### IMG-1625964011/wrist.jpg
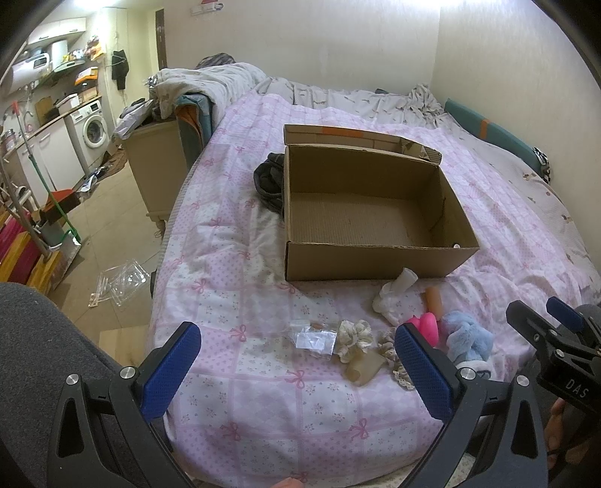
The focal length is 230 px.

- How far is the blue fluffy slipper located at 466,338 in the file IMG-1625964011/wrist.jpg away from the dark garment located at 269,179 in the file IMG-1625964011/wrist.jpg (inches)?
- 16.4 in
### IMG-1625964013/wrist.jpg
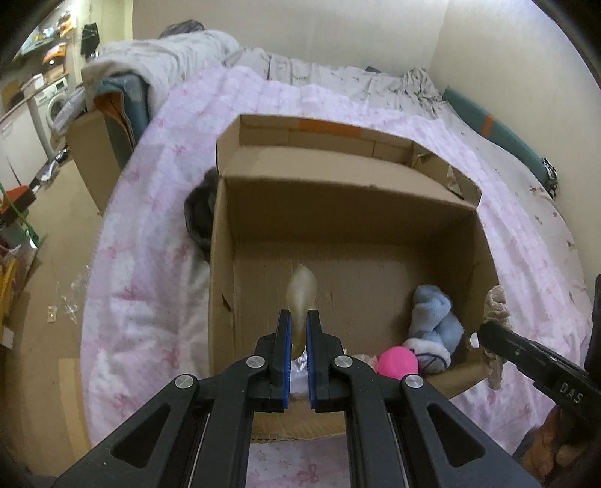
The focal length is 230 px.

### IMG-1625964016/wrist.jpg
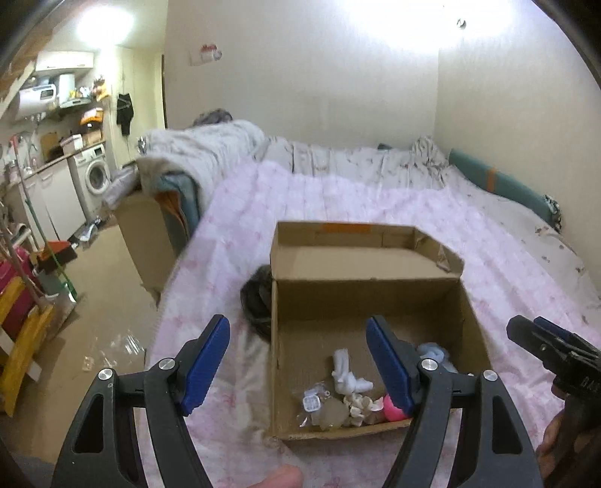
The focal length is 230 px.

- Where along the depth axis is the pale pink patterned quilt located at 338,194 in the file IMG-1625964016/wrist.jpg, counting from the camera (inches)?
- 30.5 in
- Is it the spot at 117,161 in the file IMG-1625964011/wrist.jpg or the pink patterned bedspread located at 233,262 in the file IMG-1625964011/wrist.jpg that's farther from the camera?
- the spot at 117,161 in the file IMG-1625964011/wrist.jpg
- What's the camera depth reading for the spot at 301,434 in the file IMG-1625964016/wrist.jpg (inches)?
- 6.5 in
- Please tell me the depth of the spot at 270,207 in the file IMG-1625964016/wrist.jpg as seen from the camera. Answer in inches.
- 25.9 in
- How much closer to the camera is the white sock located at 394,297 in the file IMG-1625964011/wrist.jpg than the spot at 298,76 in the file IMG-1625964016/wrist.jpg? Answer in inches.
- 38.2 in
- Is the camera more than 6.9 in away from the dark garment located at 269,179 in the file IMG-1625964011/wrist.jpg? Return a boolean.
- true
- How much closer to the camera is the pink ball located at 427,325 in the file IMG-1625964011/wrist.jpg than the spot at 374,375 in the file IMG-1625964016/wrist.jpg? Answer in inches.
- 1.9 in
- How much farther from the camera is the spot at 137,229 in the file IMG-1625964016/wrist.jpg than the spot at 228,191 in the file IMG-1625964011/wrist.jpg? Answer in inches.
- 12.1 in
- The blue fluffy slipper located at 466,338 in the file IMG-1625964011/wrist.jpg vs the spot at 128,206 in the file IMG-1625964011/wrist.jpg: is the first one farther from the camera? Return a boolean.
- false
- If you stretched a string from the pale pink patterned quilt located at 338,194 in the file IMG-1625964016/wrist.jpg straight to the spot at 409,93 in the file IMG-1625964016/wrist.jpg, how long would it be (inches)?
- 53.0 in
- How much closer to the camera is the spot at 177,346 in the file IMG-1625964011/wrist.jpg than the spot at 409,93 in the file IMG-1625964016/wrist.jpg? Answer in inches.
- 47.5 in
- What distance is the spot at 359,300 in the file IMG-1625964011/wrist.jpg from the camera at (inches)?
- 11.8 in
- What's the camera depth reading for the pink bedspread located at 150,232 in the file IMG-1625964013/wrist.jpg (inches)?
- 10.0 in
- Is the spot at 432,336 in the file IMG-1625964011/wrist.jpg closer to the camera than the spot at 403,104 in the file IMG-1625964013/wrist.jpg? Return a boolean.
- true
